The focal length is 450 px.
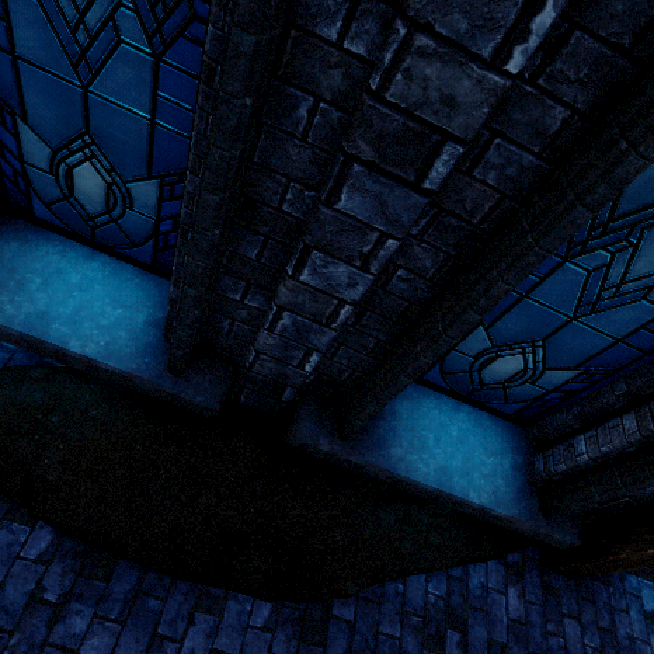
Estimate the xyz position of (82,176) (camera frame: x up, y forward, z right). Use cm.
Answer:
(90, 277, -149)

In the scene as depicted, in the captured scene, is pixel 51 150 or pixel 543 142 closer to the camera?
pixel 543 142

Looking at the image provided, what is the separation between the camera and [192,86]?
7.43 ft

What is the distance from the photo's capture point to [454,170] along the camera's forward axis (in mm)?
1907

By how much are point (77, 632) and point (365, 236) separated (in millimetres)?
2774

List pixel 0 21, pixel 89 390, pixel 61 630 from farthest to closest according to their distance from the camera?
1. pixel 89 390
2. pixel 61 630
3. pixel 0 21

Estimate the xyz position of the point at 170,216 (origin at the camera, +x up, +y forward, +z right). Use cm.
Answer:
(68, 287, -99)

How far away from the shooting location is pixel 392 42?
1.58 metres

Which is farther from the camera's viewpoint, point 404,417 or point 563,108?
point 404,417

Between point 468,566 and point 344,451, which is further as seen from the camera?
point 468,566

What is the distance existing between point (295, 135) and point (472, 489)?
9.02 feet

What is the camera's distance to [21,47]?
228 cm

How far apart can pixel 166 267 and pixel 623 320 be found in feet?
9.76

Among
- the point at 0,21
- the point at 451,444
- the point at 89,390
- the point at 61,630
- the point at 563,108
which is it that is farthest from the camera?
the point at 451,444

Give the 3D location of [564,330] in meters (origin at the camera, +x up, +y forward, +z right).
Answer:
(-0.04, 2.94, 1.50)

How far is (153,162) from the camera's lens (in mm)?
2603

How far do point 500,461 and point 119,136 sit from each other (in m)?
3.44

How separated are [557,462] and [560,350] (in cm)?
91

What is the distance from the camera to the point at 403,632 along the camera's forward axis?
312 cm

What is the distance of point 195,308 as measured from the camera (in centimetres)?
245

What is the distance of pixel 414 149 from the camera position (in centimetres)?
181

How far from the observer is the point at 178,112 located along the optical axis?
237 cm

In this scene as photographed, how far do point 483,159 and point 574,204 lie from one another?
39 cm
